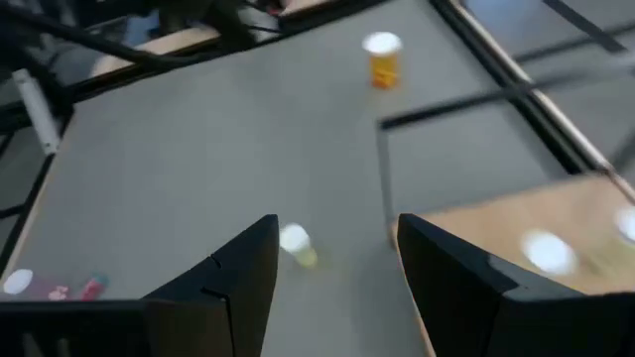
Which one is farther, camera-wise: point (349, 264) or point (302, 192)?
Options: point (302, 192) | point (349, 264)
point (302, 192)
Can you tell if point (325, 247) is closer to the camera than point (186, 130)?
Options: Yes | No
Yes
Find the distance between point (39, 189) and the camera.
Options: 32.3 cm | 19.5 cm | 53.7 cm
53.7 cm
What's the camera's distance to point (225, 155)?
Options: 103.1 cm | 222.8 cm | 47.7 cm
47.7 cm
